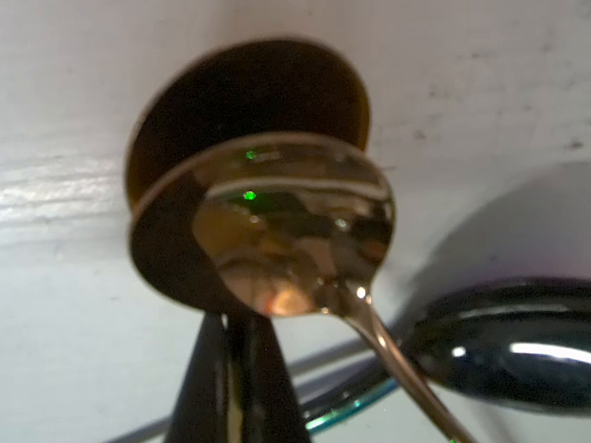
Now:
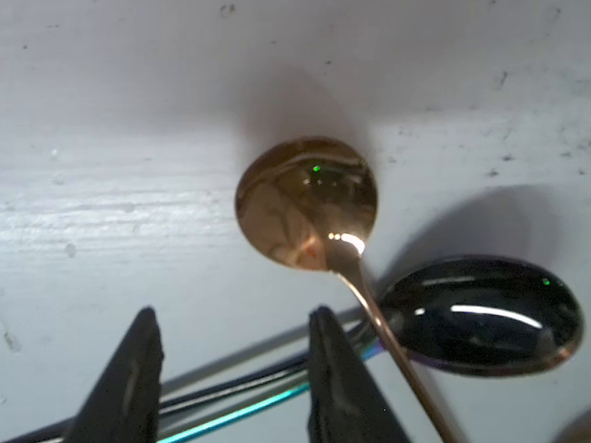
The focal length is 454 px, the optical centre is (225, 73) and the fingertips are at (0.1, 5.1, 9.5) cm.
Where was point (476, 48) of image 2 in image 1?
out of view
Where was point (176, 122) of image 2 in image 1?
[86, 99]
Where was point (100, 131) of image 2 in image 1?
out of view
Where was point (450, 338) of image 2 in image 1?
[509, 389]
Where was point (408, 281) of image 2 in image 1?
[441, 309]
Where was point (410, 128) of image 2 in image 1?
[447, 87]
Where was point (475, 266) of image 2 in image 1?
[546, 294]
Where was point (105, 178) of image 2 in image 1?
[1, 185]
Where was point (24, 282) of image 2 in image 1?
out of view
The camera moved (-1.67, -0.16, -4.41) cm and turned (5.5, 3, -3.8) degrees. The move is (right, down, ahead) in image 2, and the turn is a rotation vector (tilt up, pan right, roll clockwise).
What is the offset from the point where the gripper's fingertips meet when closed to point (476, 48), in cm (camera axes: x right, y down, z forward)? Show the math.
In image 1: out of view, so can't triangulate
Depth by eye ~ 12.6 cm
Right of the camera = (x - centre x) * depth / focal length = (476 - 225) * 12.6 / 454 = 7.0 cm
Down from the camera = (y - centre y) * depth / focal length = (48 - 73) * 12.6 / 454 = -0.7 cm
From the fingertips = (right, down, depth) - fingertips = (7.0, -0.7, 12.6) - (0.1, 5.1, 9.5) = (6.9, -5.8, 3.1) cm
Between the fingers? no
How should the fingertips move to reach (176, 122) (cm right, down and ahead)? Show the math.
In image 1: (86, 99)
Lens distortion: small
With the camera's turn undone = (86, 99) rotated by (-5.5, -3, 3.8) degrees = (55, 134)
Parallax in x = 55 - 176 = -121 px
Pixels from centre = 55 - 225 = -170 px
Depth = (focal length * move right - pixels from centre * move ahead) / parallax = (454 * (-1.67) - (-170) * (-4.41)) / (-121) = (-758.18 - 749.7) / (-121) = -1507.88 / (-121) = 12.5 cm
Right of the camera ~ -1.4 cm
Down from the camera ~ 1.2 cm
From the fingertips = (right, down, depth) - fingertips = (-1.4, 1.2, 12.5) - (0.1, 5.1, 9.5) = (-1.5, -3.9, 3.0) cm
Between the fingers? no
